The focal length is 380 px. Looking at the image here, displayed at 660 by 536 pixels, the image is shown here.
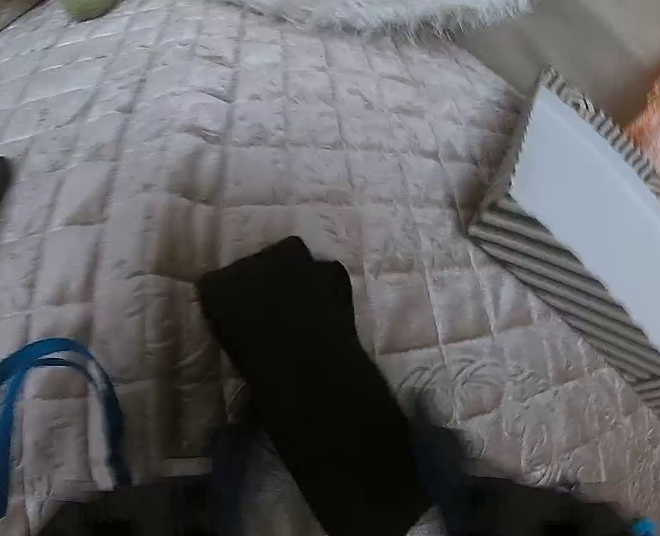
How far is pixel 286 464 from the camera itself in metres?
0.107

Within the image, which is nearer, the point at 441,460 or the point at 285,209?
the point at 441,460

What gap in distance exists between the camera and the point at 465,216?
19.4 cm

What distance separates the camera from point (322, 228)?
16.3 centimetres

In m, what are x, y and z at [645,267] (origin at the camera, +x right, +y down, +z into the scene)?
(0.252, -0.009, 0.226)

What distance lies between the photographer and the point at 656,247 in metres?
0.249

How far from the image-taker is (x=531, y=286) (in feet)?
0.583

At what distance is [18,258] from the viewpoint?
120 mm

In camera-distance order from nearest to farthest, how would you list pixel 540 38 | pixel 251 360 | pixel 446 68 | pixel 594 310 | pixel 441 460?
pixel 441 460
pixel 251 360
pixel 594 310
pixel 446 68
pixel 540 38

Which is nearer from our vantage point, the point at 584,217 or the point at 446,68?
the point at 584,217

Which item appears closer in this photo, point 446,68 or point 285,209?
point 285,209

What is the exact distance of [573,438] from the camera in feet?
0.485

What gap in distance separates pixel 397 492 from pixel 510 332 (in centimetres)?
9.9

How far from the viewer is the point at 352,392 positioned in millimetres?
122

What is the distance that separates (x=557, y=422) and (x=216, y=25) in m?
0.322

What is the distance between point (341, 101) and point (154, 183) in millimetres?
119

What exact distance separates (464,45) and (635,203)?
0.239 m

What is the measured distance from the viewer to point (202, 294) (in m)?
0.128

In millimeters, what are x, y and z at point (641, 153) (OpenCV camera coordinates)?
(299, -122, 262)

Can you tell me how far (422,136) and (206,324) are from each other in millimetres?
164

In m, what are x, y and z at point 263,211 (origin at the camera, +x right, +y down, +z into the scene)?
(-0.028, -0.024, 0.159)

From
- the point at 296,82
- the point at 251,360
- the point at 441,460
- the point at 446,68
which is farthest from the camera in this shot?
the point at 446,68

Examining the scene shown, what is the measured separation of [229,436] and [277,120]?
0.155m
